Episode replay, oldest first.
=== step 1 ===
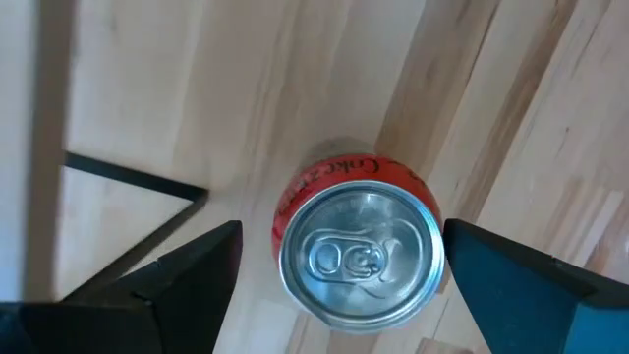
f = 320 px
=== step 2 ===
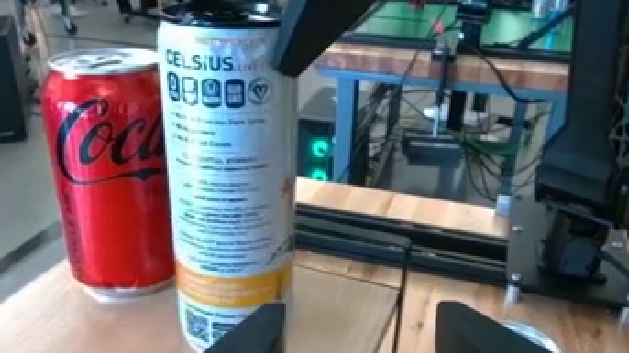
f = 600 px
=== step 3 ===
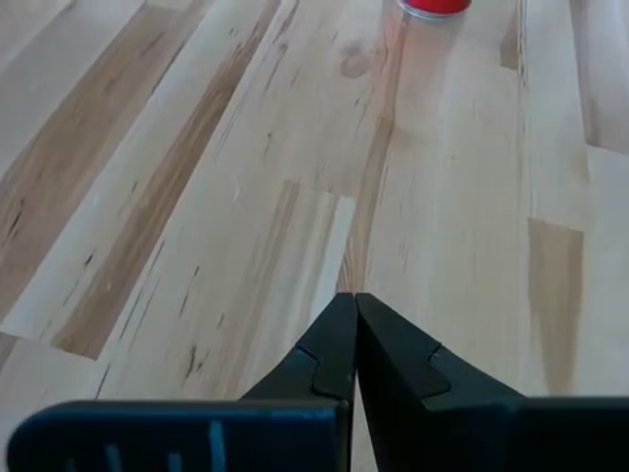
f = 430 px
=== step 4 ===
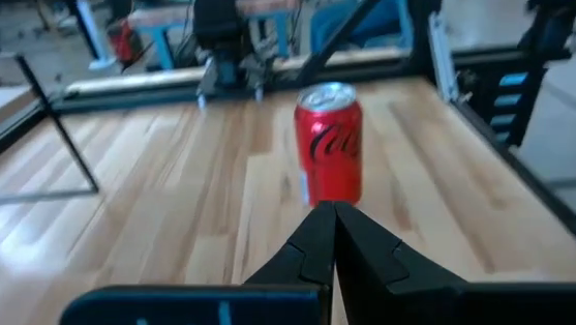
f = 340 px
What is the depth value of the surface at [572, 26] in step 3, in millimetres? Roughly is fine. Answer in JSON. {"value_mm": 330}
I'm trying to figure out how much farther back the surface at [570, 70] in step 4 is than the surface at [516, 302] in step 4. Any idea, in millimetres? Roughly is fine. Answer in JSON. {"value_mm": 2426}
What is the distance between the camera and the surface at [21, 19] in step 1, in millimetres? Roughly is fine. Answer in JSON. {"value_mm": 205}
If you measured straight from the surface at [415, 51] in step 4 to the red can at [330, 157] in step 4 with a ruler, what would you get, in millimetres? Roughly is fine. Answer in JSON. {"value_mm": 395}
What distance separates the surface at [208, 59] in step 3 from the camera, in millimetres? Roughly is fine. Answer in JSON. {"value_mm": 270}
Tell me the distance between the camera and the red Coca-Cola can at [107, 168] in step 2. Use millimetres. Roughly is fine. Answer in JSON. {"value_mm": 291}
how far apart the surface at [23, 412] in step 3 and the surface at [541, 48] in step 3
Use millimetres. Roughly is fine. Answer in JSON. {"value_mm": 380}
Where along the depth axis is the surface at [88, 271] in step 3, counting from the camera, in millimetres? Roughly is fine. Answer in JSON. {"value_mm": 192}
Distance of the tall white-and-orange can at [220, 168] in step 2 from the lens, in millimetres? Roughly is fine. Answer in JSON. {"value_mm": 232}
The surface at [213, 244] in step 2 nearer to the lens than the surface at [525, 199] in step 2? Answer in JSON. {"value": true}
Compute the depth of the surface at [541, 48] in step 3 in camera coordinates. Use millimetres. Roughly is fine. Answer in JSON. {"value_mm": 313}
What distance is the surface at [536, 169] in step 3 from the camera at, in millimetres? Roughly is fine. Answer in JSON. {"value_mm": 251}
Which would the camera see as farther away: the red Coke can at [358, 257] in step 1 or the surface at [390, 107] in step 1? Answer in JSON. {"value": "surface at [390, 107] in step 1"}
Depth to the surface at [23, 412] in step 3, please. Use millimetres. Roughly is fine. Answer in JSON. {"value_mm": 161}
